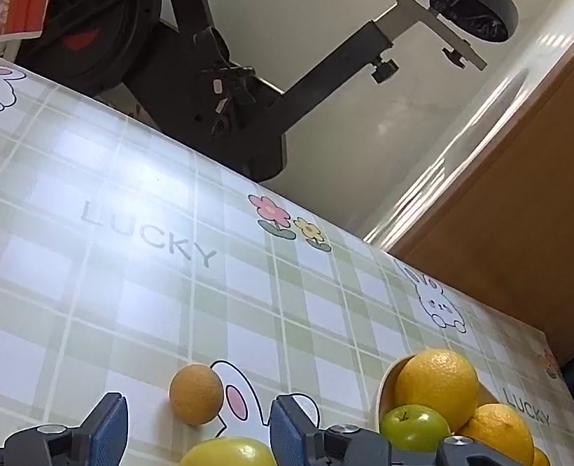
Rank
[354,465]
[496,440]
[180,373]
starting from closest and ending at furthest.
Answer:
1. [354,465]
2. [180,373]
3. [496,440]

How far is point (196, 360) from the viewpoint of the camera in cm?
26.1

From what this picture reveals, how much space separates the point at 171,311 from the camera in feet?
0.909

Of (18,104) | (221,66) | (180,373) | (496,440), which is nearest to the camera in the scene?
(180,373)

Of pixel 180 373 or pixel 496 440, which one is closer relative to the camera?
pixel 180 373

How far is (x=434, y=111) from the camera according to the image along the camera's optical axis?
1.256 metres

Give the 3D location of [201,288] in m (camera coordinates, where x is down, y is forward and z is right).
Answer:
(0.033, 0.306, -0.051)

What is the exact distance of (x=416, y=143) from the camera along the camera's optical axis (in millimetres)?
1302

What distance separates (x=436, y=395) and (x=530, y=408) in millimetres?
258

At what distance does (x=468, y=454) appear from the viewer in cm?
8.9

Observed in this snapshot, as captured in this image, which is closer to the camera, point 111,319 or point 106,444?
point 106,444

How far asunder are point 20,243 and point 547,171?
620mm

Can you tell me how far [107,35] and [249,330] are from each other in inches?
37.43

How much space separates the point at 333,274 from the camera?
0.418 metres

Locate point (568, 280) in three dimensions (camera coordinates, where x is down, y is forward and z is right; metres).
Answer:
(0.057, 0.662, 0.402)

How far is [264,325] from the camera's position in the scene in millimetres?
319

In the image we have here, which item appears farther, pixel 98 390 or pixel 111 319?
pixel 111 319

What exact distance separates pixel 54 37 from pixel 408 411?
1108mm

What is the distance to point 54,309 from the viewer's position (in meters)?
0.228

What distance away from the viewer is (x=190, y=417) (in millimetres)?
221

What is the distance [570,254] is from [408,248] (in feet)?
0.776

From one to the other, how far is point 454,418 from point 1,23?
3.426 feet

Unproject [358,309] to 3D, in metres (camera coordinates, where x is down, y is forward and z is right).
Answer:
(0.058, 0.402, 0.056)
